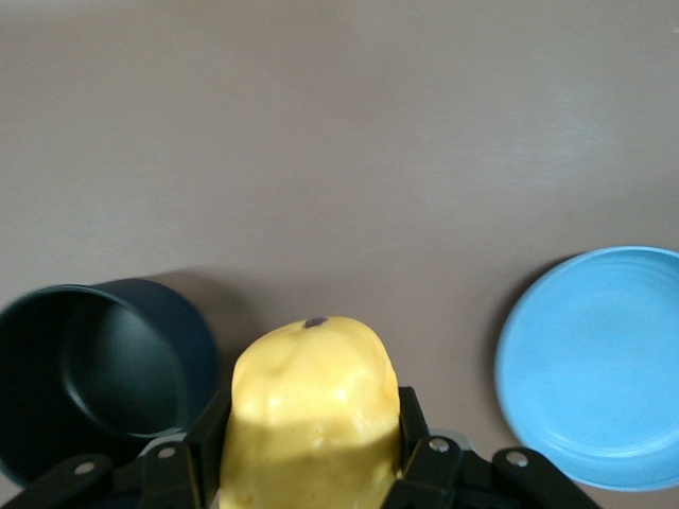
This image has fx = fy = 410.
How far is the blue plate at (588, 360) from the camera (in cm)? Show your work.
Physical span ≈ 18.9 cm
Edge pixels: (587, 253), (587, 483)
Span in pixels = 483 − 253 = 230 px
Distance from the camera = focal length × physical span / span in pixels = 410 × 18.9 / 230 = 33.7 cm
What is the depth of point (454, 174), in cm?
34.9
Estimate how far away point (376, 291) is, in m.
0.363
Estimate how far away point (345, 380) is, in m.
0.128
